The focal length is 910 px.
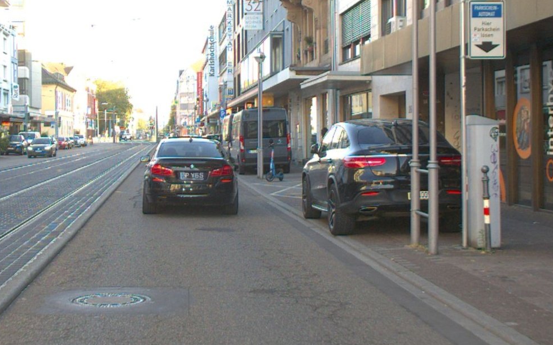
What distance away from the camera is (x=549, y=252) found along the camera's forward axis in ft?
39.6

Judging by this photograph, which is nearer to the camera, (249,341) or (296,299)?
(249,341)

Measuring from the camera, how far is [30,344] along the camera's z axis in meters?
6.71

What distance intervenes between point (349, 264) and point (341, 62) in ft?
82.8

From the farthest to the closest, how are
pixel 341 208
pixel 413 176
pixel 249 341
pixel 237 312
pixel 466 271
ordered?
1. pixel 341 208
2. pixel 413 176
3. pixel 466 271
4. pixel 237 312
5. pixel 249 341

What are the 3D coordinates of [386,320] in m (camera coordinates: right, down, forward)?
(0.92, 1.20, 7.94)

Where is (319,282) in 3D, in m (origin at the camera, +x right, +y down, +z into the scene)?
(0.45, 1.13, 9.98)

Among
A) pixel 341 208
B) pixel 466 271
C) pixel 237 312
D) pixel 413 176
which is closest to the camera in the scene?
pixel 237 312

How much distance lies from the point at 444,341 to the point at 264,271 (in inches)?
146

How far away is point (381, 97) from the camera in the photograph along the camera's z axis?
29.7 meters

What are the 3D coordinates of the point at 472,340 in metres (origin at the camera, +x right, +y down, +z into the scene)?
(1.51, 1.23, 7.29)

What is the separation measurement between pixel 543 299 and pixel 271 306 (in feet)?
8.53

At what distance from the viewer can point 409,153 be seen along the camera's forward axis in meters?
13.4

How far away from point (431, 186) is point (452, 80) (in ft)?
38.0

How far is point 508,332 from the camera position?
24.6ft

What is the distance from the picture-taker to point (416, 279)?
10168 millimetres

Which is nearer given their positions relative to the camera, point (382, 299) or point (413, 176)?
point (382, 299)

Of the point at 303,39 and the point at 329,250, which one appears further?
the point at 303,39

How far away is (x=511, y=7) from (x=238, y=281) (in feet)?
22.6

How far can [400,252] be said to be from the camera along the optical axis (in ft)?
40.3

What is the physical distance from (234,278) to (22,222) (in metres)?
6.51

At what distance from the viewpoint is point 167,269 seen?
10.7m

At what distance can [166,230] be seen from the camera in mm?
15151
